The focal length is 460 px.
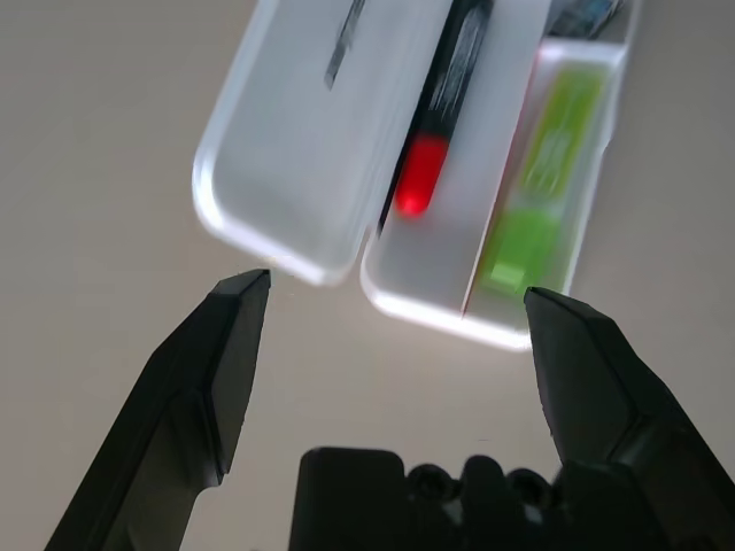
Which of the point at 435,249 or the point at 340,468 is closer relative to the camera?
the point at 340,468

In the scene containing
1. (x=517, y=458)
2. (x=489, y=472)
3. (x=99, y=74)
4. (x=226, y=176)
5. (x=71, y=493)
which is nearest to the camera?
(x=489, y=472)

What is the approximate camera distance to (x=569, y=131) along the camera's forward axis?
0.198m

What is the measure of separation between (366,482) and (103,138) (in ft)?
1.005

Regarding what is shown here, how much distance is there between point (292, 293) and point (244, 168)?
9.0 centimetres

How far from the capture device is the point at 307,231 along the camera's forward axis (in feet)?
0.585

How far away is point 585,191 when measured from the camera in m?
0.204

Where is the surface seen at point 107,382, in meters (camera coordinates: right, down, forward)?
(-0.139, 0.057, 0.243)

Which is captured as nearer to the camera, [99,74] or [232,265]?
[232,265]

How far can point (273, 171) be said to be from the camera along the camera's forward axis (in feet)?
0.528

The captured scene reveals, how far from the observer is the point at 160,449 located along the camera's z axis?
7.0cm

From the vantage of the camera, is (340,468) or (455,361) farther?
(455,361)

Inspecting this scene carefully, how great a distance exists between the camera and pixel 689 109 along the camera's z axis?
20.3cm

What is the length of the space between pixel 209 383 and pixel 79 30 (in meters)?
0.361

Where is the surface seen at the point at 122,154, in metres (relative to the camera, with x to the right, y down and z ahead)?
(-0.151, -0.076, 0.282)

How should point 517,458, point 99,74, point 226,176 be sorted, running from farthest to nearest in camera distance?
point 99,74 → point 517,458 → point 226,176

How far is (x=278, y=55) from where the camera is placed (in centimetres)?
15.7

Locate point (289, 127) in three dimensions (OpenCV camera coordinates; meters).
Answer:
(-0.028, -0.054, 0.166)

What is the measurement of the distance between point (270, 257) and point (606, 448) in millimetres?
122

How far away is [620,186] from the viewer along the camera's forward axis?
0.202 metres

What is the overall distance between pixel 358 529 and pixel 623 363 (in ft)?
0.192

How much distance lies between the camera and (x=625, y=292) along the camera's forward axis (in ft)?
0.623

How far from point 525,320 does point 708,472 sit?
0.125 meters
